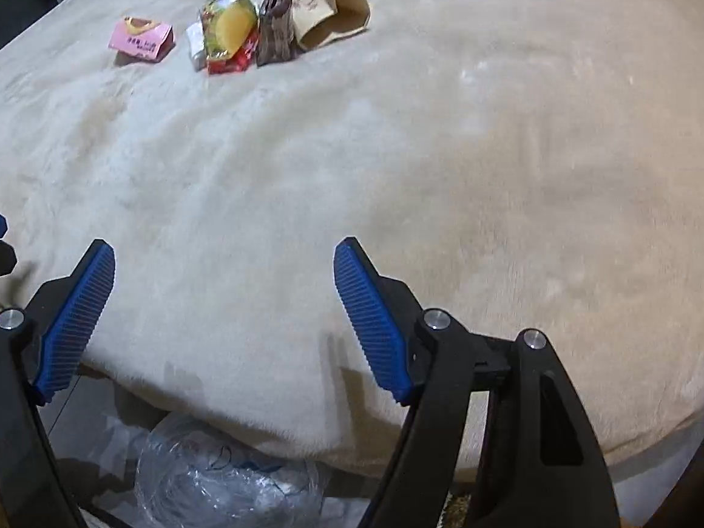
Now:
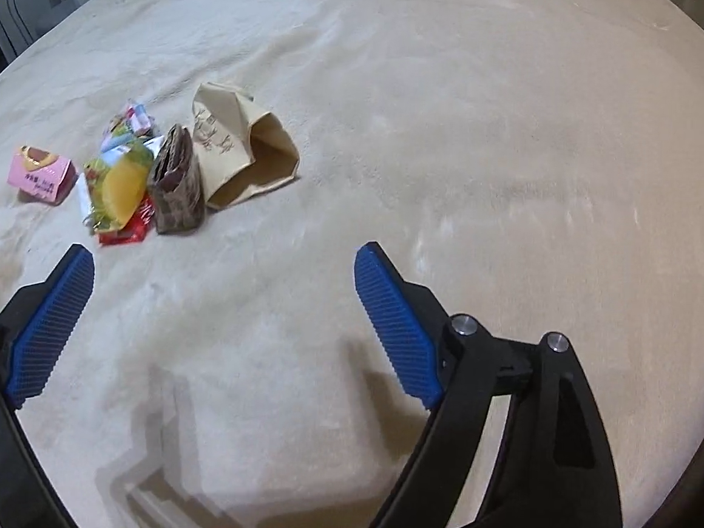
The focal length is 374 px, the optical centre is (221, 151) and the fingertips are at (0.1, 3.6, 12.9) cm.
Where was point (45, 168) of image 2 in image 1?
[147, 32]
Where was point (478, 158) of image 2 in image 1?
[503, 26]
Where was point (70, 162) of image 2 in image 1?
[170, 29]
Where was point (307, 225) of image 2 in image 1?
[380, 51]
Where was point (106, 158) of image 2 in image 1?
[220, 4]
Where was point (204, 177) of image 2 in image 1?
[296, 25]
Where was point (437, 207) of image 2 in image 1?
[474, 53]
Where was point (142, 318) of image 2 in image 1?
[255, 108]
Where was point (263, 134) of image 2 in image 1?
out of view
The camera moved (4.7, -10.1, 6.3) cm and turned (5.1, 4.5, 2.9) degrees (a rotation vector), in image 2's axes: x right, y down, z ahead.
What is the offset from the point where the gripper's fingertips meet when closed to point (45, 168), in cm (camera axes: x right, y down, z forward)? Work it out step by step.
Match in image 1: (147, 32)
Lens distortion: too large to triangulate
Depth by eye ≈ 30.8 cm
Right of the camera ≈ -15.7 cm
Down from the camera ≈ 1.5 cm
From the fingertips = (right, down, depth) - fingertips = (-15.7, 1.5, 30.8) - (0.1, 3.6, 12.9) = (-15.8, -2.1, 17.9) cm
Between the fingers? no
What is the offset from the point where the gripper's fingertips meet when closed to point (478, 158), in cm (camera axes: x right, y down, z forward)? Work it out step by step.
Match in image 1: (503, 26)
Lens distortion: too large to triangulate
Depth by eye ≈ 20.4 cm
Right of the camera ≈ 17.0 cm
Down from the camera ≈ 0.4 cm
From the fingertips = (right, down, depth) - fingertips = (17.0, 0.4, 20.4) - (0.1, 3.6, 12.9) = (16.9, -3.2, 7.5) cm
Between the fingers? no
